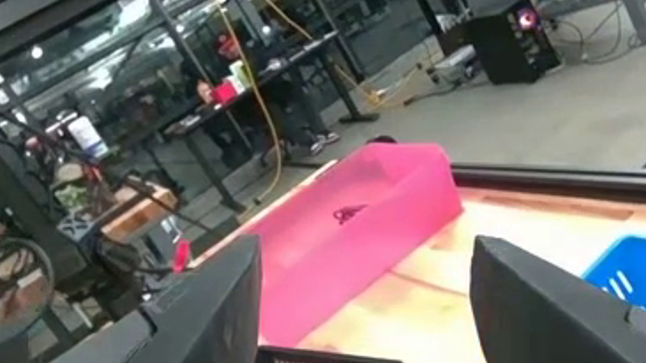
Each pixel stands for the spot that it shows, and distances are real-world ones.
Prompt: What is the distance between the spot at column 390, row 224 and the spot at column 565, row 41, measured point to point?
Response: 3.548 metres.

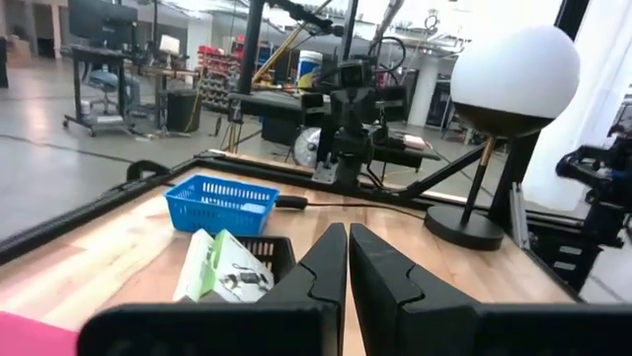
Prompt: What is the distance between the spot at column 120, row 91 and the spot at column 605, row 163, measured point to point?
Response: 4.093 metres.

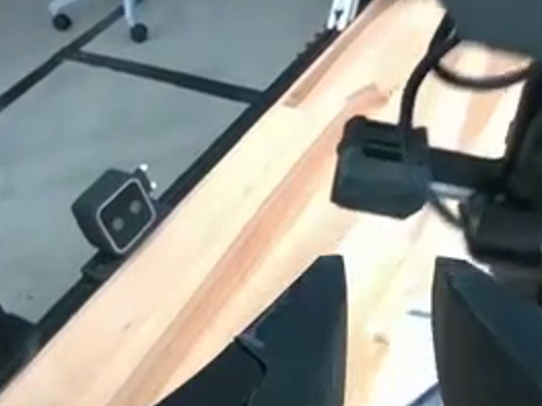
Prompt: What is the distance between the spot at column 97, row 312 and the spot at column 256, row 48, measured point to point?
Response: 1.988 metres.

